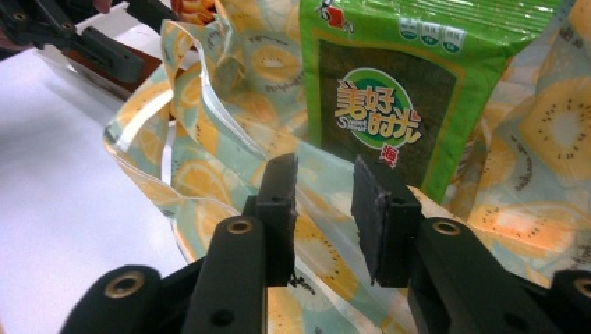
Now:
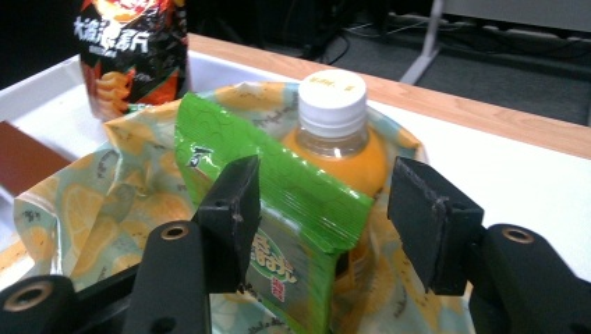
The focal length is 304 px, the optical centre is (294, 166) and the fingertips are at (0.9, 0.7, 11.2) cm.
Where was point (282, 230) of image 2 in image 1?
[428, 56]
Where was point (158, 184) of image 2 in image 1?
[247, 82]
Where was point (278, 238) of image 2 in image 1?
[414, 76]
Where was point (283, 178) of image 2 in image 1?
out of view
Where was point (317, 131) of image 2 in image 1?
out of view
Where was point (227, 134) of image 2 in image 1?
out of view
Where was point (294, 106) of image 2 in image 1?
out of view
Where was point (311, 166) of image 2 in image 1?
out of view
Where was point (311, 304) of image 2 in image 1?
[437, 157]
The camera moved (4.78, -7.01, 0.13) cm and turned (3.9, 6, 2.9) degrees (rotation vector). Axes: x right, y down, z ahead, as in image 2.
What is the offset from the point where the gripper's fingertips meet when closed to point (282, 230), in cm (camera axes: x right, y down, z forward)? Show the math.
In image 1: (428, 56)
Lens distortion: small
Corrected for the turn = (428, 56) rotated by (-3.9, -6, -2.9) degrees = (384, 77)
Shift in y = 77 - 230 = -153 px
Pixels from centre = 77 - 166 = -89 px
Depth = (focal length * move down - pixels from centre * move ahead) / shift = (304 * (-7.01) - (-89) * 0.13) / (-153) = (-2131.04 - (-11.57)) / (-153) = -2119.47 / (-153) = 13.9 cm
Right of the camera = (x - centre x) * depth / focal length = (282 - 294) * 13.9 / 304 = -0.5 cm
Down from the camera = (y - centre y) * depth / focal length = (230 - 166) * 13.9 / 304 = 2.9 cm
Offset = (right, down, depth) - fingertips = (-0.5, 2.9, 13.9) - (0.9, 0.7, 11.2) = (-1.4, 2.2, 2.7) cm
Between the fingers? no
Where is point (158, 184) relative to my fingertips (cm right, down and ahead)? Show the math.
In image 1: (247, 82)
Lens distortion: small
Corrected for the turn = (247, 82) rotated by (-3.9, -6, -2.9) degrees = (211, 106)
Shift in y = 106 - 184 = -78 px
Pixels from centre = 106 - 166 = -60 px
Depth = (focal length * move down - pixels from centre * move ahead) / shift = (304 * (-7.01) - (-60) * 0.13) / (-78) = (-2131.04 - (-7.8)) / (-78) = -2123.24 / (-78) = 27.2 cm
Right of the camera = (x - centre x) * depth / focal length = (158 - 294) * 27.2 / 304 = -12.2 cm
Down from the camera = (y - centre y) * depth / focal length = (184 - 166) * 27.2 / 304 = 1.6 cm
Offset = (right, down, depth) - fingertips = (-12.2, 1.6, 27.2) - (0.9, 0.7, 11.2) = (-13.1, 0.9, 16.0) cm
Between the fingers? no
